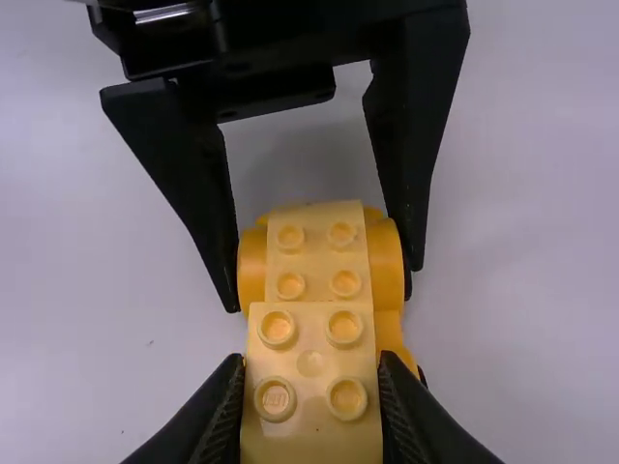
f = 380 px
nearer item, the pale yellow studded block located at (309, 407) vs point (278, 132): the pale yellow studded block located at (309, 407)
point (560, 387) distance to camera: 125 millimetres
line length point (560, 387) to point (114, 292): 169 millimetres
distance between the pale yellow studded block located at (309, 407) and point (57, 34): 294 millimetres
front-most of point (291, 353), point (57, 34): point (291, 353)
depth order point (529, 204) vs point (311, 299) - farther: point (529, 204)
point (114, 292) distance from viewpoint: 156 millimetres
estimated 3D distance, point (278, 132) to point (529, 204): 119 millimetres
